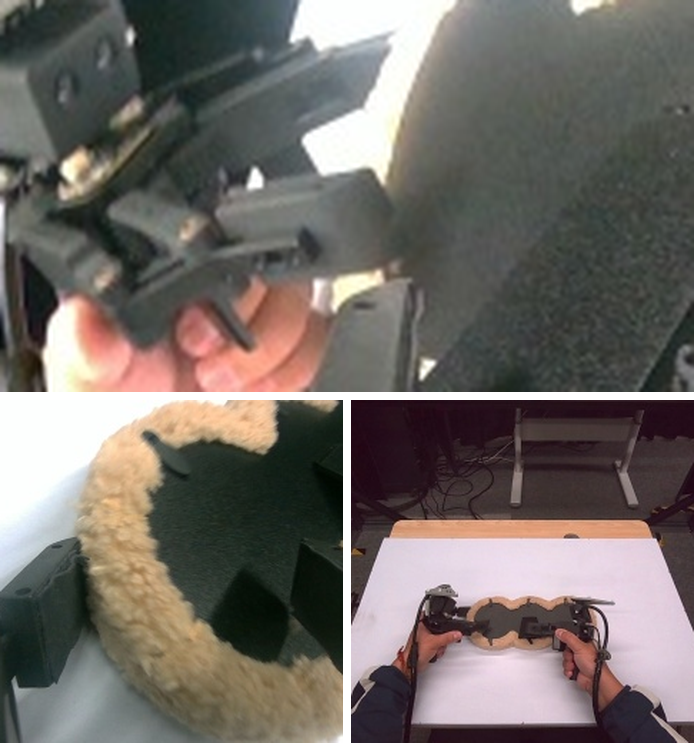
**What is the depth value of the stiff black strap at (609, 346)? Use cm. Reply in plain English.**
About 9.1 centimeters from the camera.

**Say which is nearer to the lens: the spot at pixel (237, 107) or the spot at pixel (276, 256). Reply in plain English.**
It's the spot at pixel (276, 256).

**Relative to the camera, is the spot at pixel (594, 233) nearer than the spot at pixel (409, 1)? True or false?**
True

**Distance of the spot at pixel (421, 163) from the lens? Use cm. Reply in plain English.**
About 27.6 centimeters.

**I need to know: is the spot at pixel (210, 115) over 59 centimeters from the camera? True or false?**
False

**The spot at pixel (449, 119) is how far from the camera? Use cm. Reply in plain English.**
The spot at pixel (449, 119) sits about 26.5 centimeters away.

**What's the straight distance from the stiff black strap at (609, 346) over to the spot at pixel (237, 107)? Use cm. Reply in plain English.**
Estimated: 19.7 centimeters.

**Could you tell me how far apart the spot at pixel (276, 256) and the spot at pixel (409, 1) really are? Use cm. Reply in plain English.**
It's about 15.1 centimeters.

